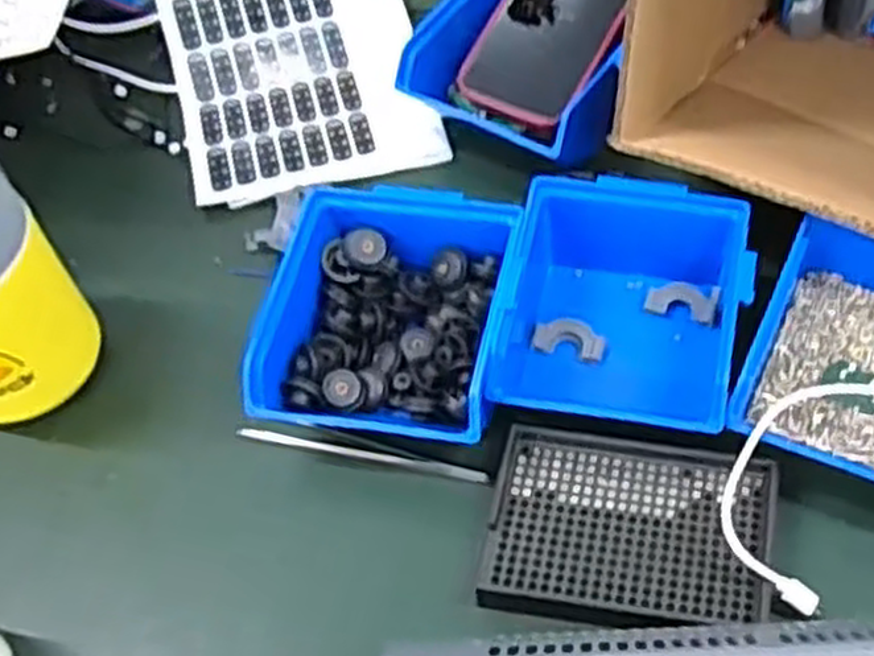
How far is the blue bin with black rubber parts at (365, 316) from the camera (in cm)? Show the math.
Opposite edges: (399, 187), (357, 433)
Actual span ≈ 13.0 cm
Span in the image = sqrt((399 - 357)^2 + (433 - 187)^2) = 250 px
Focal length ≈ 990 px
Depth = focal length * actual span / span in the image = 990 * 13.0 / 250 = 51.5 cm
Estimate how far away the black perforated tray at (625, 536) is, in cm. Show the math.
Opposite edges: (491, 499), (772, 540)
Actual span ≈ 13.7 cm
Span in the image = sqrt((772 - 491)^2 + (540 - 499)^2) = 284 px
Depth = focal length * actual span / span in the image = 990 * 13.7 / 284 = 47.8 cm
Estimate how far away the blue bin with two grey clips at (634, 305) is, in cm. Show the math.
Opposite edges: (504, 257), (752, 296)
Actual span ≈ 13.2 cm
Span in the image = sqrt((752 - 504)^2 + (296 - 257)^2) = 251 px
Depth = focal length * actual span / span in the image = 990 * 13.2 / 251 = 52.1 cm
